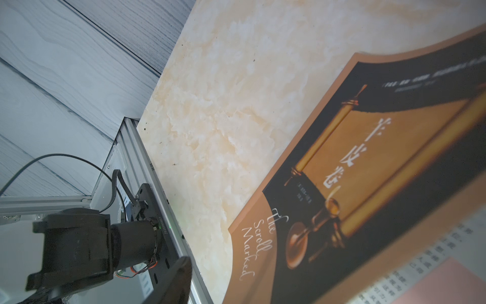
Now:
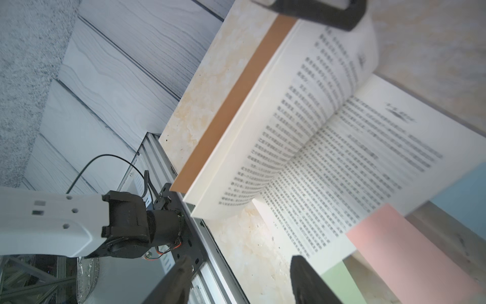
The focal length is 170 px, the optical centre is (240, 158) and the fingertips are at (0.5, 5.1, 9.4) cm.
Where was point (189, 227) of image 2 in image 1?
[167, 243]
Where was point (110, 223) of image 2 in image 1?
[43, 266]
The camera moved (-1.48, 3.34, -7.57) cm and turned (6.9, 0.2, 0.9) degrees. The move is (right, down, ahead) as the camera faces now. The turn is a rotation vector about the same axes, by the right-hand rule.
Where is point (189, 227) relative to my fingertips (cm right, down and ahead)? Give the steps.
In image 1: (167, 243)
Lens distortion: small
With the camera's turn undone = (167, 243) rotated by (-6.9, -0.2, -0.9) degrees = (163, 272)
Shift in y = 272 − 227 = 45 px
Pixels from centre = 272 − 158 = 114 px
Depth = (focal length × move down − pixels from centre × move ahead) ÷ shift = (170 × 3.34 − 114 × (-7.57)) ÷ 45 = (567.8 − (-862.98)) ÷ 45 = 1430.78 ÷ 45 = 31.8 cm
Right of the camera ≈ -9.5 cm
Down from the camera ≈ 12.0 cm
From the fingertips = (right, down, depth) − fingertips = (-9.5, 12.0, 31.8) − (0.5, 5.1, 9.4) = (-10.0, 6.9, 22.4) cm
Between the fingers? no
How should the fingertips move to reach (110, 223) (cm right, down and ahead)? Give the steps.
In image 1: (43, 266)
Lens distortion: small
With the camera's turn undone = (43, 266) rotated by (-6.9, -0.2, -0.9) degrees = (25, 301)
Shift in x = 25 − 110 = -85 px
Pixels from centre = 25 − 240 = -215 px
Depth = (focal length × move right − pixels from centre × move ahead) ÷ shift = (170 × (-1.48) − (-215) × (-7.57)) ÷ (-85) = (-251.6 − 1627.55) ÷ (-85) = -1879.15 ÷ (-85) = 22.1 cm
Right of the camera ≈ -17.0 cm
Down from the camera ≈ 7.8 cm
From the fingertips = (right, down, depth) − fingertips = (-17.0, 7.8, 22.1) − (0.5, 5.1, 9.4) = (-17.5, 2.7, 12.7) cm
Between the fingers? no
